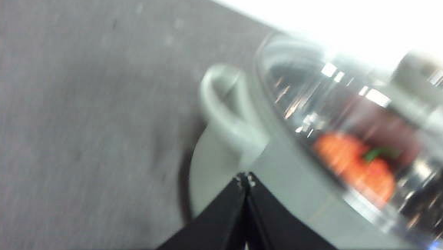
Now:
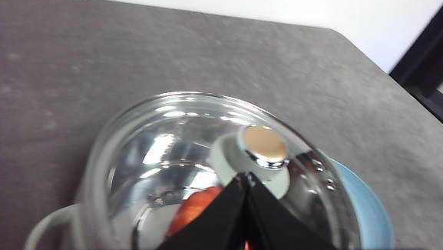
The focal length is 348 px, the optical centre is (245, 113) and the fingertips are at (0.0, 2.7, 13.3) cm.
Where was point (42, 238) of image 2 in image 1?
[216, 80]
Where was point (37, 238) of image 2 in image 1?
[211, 81]
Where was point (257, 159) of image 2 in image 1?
[429, 78]
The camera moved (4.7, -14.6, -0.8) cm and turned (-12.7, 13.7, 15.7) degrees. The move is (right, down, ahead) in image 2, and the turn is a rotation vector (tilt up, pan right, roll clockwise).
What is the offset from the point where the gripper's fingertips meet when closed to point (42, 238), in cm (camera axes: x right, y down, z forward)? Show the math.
Match in image 1: (216, 80)
Lens distortion: small
Corrected for the turn = (216, 80) rotated by (12.7, -13.7, -15.7) degrees = (106, 18)
Disparity in y = 18 − 238 = -220 px
Pixels from centre = 18 − 113 = -95 px
Depth = (focal length × move down − pixels from centre × move ahead) ÷ disparity = (348 × (-14.6) − (-95) × (-0.8)) ÷ (-220) = (-5080.8 − 76) ÷ (-220) = -5156.8 ÷ (-220) = 23.4 cm
Right of the camera = (x − centre x) × depth ÷ focal length = (42 − 245) × 23.4 ÷ 348 = -13.7 cm
Down from the camera = (y − centre y) × depth ÷ focal length = (238 − 113) × 23.4 ÷ 348 = 8.4 cm
Offset = (right, down, depth) − fingertips = (-13.7, 8.4, 23.4) − (0.0, 2.7, 13.3) = (-13.7, 5.7, 10.1) cm
Would closing now pinch that exact spot? no
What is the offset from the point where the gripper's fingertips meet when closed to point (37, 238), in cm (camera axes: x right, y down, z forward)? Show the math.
Match in image 1: (211, 81)
Lens distortion: small
Corrected for the turn = (211, 81) rotated by (12.7, -13.7, -15.7) degrees = (101, 21)
Disparity in y = 21 − 238 = -217 px
Pixels from centre = 21 − 113 = -92 px
Depth = (focal length × move down − pixels from centre × move ahead) ÷ disparity = (348 × (-14.6) − (-92) × (-0.8)) ÷ (-217) = (-5080.8 − 73.6) ÷ (-217) = -5154.4 ÷ (-217) = 23.8 cm
Right of the camera = (x − centre x) × depth ÷ focal length = (37 − 245) × 23.8 ÷ 348 = -14.2 cm
Down from the camera = (y − centre y) × depth ÷ focal length = (238 − 113) × 23.8 ÷ 348 = 8.5 cm
Offset = (right, down, depth) − fingertips = (-14.2, 8.5, 23.8) − (0.0, 2.7, 13.3) = (-14.2, 5.8, 10.5) cm
Would closing now pinch that exact spot? no
